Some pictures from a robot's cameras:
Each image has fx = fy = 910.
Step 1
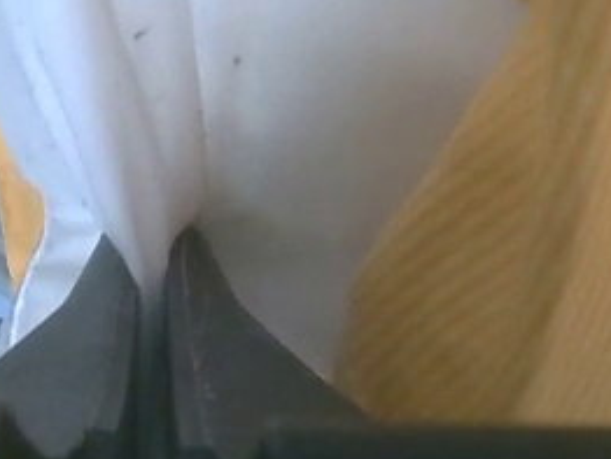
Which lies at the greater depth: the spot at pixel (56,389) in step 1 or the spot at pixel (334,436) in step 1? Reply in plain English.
Of the spot at pixel (56,389) in step 1 and the spot at pixel (334,436) in step 1, the more distant from the viewpoint is the spot at pixel (56,389) in step 1.
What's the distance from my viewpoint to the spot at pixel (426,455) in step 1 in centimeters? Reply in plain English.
Seen from the camera, the spot at pixel (426,455) in step 1 lies at a depth of 3.5 cm.
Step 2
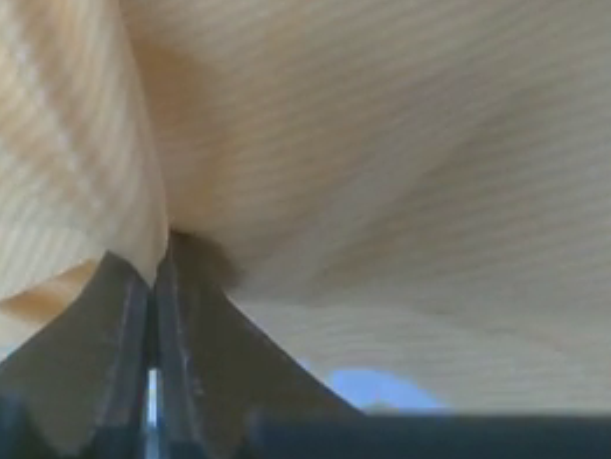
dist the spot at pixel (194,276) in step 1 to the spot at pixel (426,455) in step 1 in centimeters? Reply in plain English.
The distance from the spot at pixel (194,276) in step 1 to the spot at pixel (426,455) in step 1 is 8.3 cm.
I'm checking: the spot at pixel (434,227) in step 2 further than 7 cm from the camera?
yes
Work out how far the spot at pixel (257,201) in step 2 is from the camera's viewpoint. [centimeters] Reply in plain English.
From where the picture was taken, the spot at pixel (257,201) in step 2 is about 14.1 cm away.
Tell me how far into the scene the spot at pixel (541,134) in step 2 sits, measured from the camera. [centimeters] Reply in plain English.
The spot at pixel (541,134) in step 2 appears at a camera distance of 13.3 cm.
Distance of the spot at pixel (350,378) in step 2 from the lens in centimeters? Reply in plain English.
The spot at pixel (350,378) in step 2 has a depth from the camera of 16.3 cm.
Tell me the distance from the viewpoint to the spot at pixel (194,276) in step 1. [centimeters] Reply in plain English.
Along the camera's viewing axis, the spot at pixel (194,276) in step 1 is 11.5 cm out.
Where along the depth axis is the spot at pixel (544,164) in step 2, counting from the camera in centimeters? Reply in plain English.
From the lens, the spot at pixel (544,164) in step 2 is about 13.4 cm away.
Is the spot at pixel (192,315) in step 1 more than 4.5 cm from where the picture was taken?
yes
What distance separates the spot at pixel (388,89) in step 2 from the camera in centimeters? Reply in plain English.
The camera is separated from the spot at pixel (388,89) in step 2 by 12.9 cm.
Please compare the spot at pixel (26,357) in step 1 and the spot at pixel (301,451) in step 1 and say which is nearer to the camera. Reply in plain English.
Between the spot at pixel (26,357) in step 1 and the spot at pixel (301,451) in step 1, the one more in the foreground is the spot at pixel (301,451) in step 1.
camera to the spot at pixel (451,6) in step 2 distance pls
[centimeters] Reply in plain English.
The camera depth at the spot at pixel (451,6) in step 2 is 12.3 cm.
